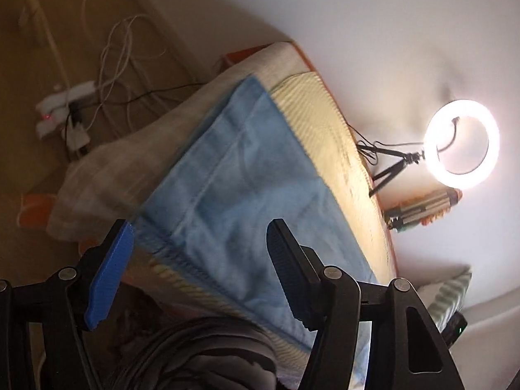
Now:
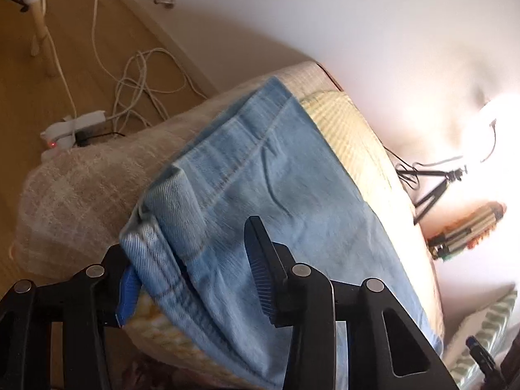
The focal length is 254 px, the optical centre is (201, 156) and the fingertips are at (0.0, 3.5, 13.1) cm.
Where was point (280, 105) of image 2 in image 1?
[256, 98]
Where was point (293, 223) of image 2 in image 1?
[259, 197]
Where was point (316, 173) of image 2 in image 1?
[280, 156]
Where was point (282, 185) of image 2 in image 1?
[253, 167]
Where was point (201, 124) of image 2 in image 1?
[196, 122]
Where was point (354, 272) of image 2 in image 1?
[305, 234]
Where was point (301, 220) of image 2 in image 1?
[265, 194]
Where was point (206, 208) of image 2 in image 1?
[200, 191]
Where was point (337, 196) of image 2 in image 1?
[296, 174]
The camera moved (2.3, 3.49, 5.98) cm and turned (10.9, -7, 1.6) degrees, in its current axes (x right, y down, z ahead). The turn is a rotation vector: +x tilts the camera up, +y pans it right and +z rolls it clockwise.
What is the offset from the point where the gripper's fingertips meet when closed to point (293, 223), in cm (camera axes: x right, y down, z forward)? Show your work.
Match in image 1: (259, 197)
Lens distortion: too large to triangulate
Depth by eye ≈ 15.9 cm
Right of the camera ≈ 6.2 cm
Down from the camera ≈ 4.5 cm
Offset = (right, down, depth) - fingertips = (6.2, 4.5, 15.9) - (0.0, 3.5, 13.1) = (6.2, 1.0, 2.8) cm
Between the fingers? no
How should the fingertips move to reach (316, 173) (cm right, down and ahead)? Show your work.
Match in image 1: (280, 156)
Lens distortion: small
Without the rotation = (280, 156) rotated by (-10.9, 7, -1.6) degrees = (318, 203)
Disparity in y = 203 - 173 = 30 px
Pixels from centre = 203 - 156 = 47 px
Depth = (focal length × move down - pixels from centre × move ahead) / disparity = (254 × 3.49 - 47 × 5.98) / 30 = (886.46 - 281.06) / 30 = 605.4 / 30 = 20.2 cm
Right of the camera ≈ 9.8 cm
Down from the camera ≈ 1.5 cm
Offset = (right, down, depth) - fingertips = (9.8, 1.5, 20.2) - (0.0, 3.5, 13.1) = (9.8, -2.0, 7.1) cm
Between the fingers? no
